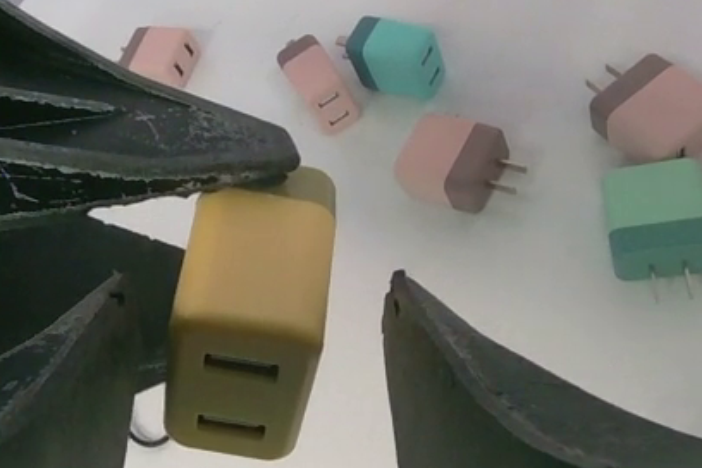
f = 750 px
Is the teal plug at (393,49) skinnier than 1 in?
no
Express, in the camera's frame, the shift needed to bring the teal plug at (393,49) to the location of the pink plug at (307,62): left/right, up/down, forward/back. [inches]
1.8 in left, 0.1 in down, 0.8 in forward
